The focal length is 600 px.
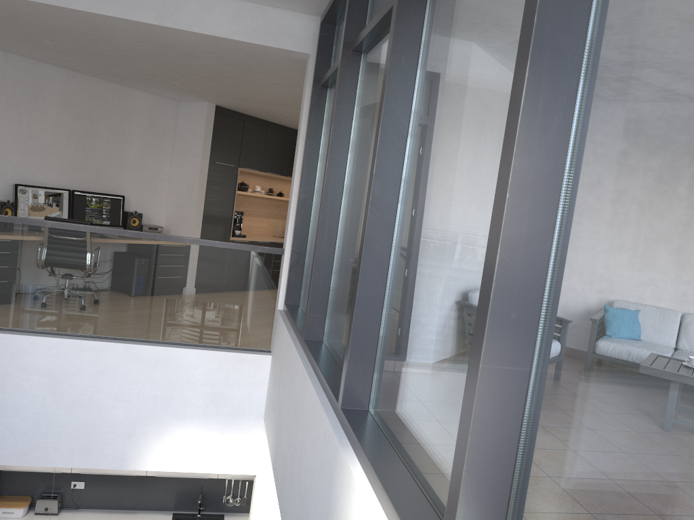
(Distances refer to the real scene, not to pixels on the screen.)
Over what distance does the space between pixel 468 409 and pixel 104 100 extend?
24.6 ft

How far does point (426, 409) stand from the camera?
1939mm

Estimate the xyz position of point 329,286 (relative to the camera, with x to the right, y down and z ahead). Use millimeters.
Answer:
(-108, 163, 3765)

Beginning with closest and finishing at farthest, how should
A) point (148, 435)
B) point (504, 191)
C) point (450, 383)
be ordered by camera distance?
point (504, 191) < point (450, 383) < point (148, 435)

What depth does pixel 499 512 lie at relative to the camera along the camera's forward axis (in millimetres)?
1368

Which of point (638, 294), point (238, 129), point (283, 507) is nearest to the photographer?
point (638, 294)

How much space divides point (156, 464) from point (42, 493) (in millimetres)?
3134

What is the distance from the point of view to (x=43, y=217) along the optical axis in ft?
23.1

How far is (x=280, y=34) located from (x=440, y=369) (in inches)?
146

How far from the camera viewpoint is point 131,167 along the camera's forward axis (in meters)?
8.11

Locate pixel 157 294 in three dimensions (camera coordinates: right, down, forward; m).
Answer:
(-1.55, 0.28, 4.91)

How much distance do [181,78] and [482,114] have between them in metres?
5.69

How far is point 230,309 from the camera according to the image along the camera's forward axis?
5046 mm

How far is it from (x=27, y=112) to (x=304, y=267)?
4.18 m

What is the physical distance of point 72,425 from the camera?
4797 mm

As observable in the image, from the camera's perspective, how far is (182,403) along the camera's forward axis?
4.95 meters

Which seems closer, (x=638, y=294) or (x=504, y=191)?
(x=638, y=294)

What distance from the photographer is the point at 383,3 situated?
3241mm

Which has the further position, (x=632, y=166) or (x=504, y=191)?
(x=504, y=191)

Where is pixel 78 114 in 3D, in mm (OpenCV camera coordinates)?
(-3291, -1781, 7361)

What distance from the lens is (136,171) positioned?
8.18 meters

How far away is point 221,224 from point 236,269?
3.98 meters

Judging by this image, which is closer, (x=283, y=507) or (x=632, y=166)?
(x=632, y=166)
